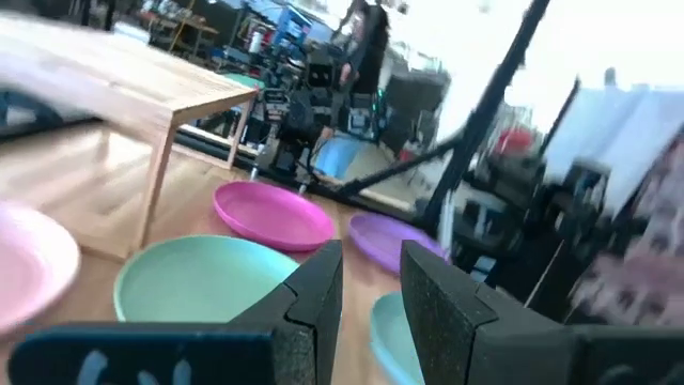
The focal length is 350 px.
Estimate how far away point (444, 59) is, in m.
4.159
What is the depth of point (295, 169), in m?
0.762
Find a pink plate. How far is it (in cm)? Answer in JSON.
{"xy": [264, 212], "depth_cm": 58.6}
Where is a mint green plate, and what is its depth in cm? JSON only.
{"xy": [193, 279], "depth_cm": 36.9}
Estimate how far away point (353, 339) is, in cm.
37.8
